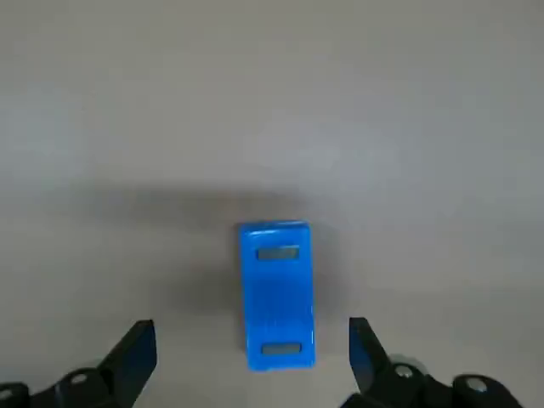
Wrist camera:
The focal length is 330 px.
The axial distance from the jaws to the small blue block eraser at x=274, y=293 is 8 cm.
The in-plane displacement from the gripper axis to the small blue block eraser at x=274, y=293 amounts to 1 cm right and 2 cm down.
